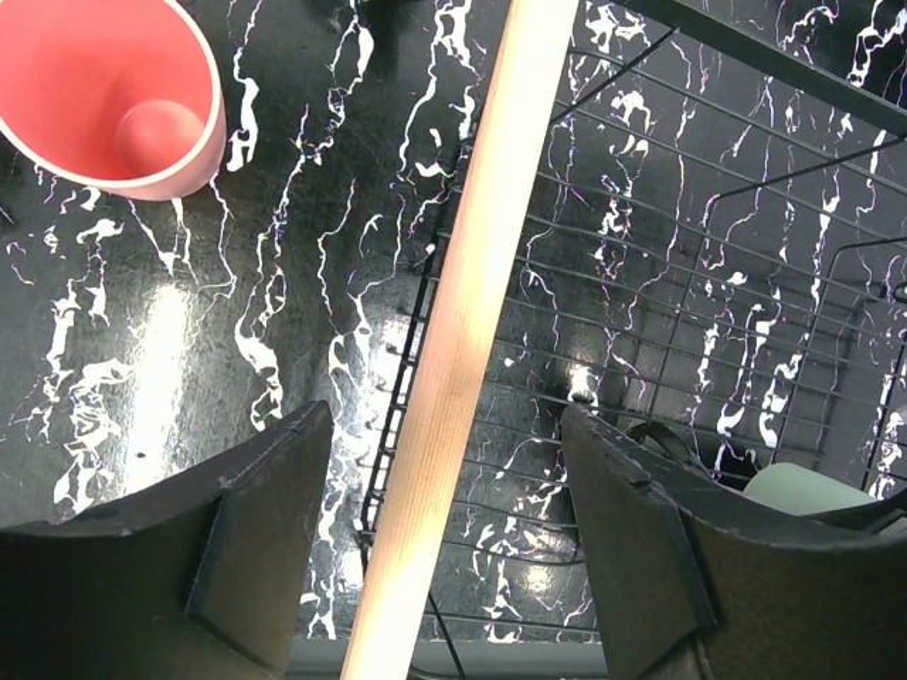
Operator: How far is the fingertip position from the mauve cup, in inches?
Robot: 9.8
